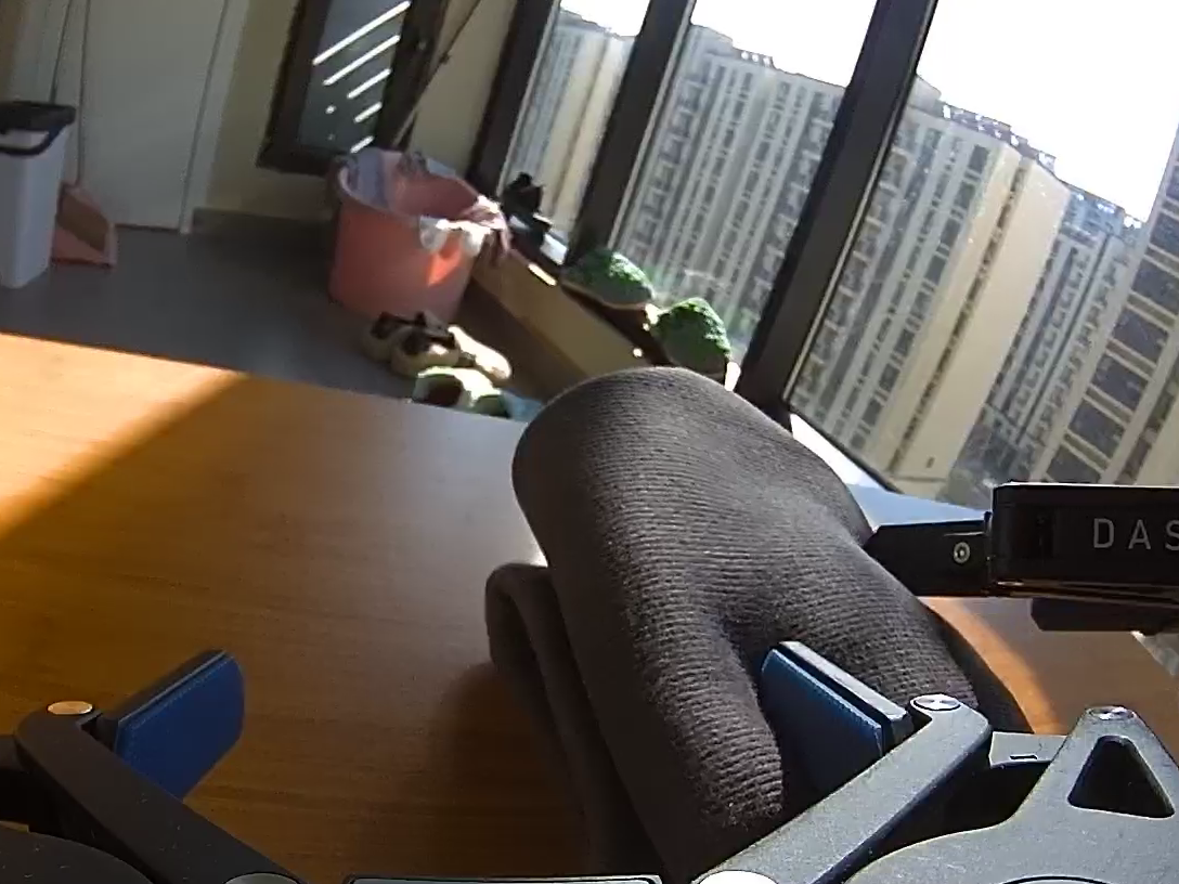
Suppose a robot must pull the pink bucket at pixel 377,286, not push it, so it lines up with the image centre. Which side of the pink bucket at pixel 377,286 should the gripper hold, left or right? right
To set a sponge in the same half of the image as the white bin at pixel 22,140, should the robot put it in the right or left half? left
